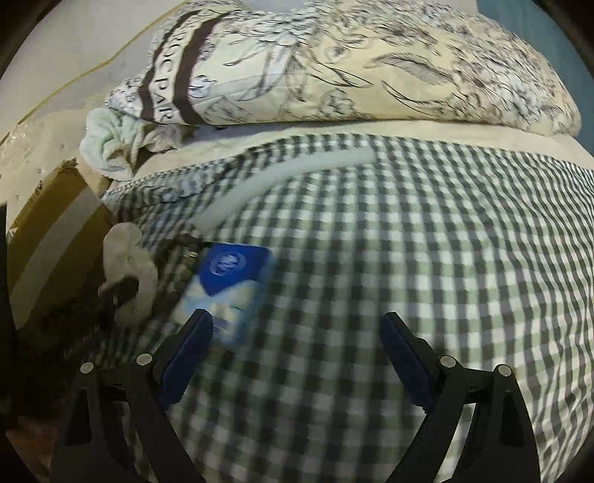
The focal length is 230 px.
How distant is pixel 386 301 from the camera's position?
0.439 ft

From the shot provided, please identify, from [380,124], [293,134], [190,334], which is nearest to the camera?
[190,334]

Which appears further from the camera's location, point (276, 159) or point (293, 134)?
point (293, 134)

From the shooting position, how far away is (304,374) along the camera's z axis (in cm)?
11.7

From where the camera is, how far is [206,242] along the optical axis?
204mm

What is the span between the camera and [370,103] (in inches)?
10.10

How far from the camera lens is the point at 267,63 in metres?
0.234

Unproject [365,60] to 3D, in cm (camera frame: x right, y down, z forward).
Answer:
(9.0, -25.1, 21.7)

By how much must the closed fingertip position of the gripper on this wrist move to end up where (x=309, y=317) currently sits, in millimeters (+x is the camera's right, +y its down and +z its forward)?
(7, 6, 11)

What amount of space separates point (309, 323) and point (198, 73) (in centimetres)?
36.9

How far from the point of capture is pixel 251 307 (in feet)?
0.464

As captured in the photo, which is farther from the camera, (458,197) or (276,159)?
(276,159)

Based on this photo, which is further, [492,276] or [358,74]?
[358,74]

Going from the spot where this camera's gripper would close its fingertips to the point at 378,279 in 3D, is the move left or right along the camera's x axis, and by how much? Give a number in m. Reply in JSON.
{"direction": "right", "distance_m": 0.053}

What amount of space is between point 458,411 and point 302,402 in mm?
87

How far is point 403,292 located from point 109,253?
0.739ft

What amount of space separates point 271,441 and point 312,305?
0.091 m

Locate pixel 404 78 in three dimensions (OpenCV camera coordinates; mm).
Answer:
(144, -230, 220)

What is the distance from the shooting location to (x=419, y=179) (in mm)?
194

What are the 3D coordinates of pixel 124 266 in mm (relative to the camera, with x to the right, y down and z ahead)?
(-143, 14, 150)

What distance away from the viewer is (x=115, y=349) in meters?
0.150

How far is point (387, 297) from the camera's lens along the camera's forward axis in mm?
135

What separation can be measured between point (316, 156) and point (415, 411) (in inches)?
9.64

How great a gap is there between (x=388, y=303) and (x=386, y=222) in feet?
0.227

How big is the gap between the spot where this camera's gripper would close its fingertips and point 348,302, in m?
0.034

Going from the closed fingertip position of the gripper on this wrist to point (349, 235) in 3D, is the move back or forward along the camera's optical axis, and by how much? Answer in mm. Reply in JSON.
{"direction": "forward", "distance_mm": 44}

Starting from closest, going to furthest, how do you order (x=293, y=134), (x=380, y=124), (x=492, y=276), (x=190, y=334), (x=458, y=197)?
(x=190, y=334), (x=492, y=276), (x=458, y=197), (x=380, y=124), (x=293, y=134)
